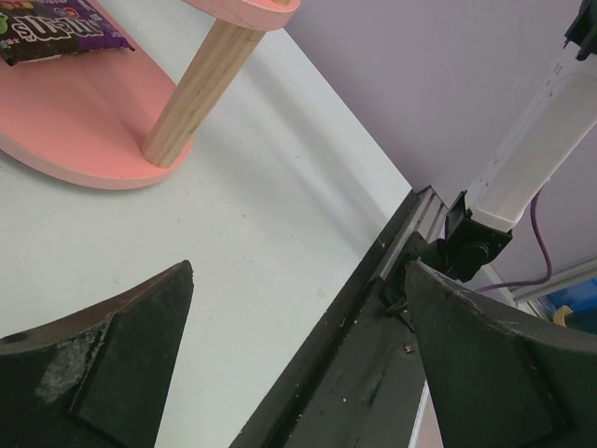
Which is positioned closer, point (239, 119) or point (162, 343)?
point (162, 343)

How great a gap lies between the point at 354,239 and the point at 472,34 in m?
0.453

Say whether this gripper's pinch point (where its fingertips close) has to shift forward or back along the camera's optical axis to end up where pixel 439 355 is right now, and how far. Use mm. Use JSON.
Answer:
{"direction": "back", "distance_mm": 36}

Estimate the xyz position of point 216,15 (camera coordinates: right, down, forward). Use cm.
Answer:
(-4.5, -11.2, 19.1)

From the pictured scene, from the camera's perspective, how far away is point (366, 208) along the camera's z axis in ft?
1.883

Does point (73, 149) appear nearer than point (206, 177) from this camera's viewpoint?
Yes

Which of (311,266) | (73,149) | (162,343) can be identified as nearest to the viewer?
(162,343)

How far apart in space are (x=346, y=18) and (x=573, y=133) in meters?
0.527

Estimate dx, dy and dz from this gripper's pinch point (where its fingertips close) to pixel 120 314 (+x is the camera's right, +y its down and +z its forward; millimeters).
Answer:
(-44, 5, -57)

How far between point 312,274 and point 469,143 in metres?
0.498

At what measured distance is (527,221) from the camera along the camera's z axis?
726 mm

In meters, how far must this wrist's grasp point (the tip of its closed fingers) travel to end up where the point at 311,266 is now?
0.270

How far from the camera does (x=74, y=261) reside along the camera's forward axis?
25.5cm

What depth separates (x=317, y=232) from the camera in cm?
45.8

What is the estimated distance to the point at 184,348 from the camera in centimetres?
27.6

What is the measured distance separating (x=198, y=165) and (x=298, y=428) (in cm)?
26.7

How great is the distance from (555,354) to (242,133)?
437 mm

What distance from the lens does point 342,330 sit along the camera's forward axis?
401 mm

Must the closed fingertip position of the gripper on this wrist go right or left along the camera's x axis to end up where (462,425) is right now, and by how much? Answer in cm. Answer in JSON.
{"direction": "right", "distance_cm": 4.5}

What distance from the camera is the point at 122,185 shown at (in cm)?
29.1

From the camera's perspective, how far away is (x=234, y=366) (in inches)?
11.64

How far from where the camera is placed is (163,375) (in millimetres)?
119

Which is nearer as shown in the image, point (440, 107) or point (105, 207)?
point (105, 207)

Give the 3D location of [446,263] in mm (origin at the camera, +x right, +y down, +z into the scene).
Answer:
(189, 48, 474)

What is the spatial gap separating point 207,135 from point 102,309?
347 millimetres

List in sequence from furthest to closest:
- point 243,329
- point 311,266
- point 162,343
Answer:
point 311,266
point 243,329
point 162,343

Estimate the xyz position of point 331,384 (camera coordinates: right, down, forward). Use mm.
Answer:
(28, 150, 346)
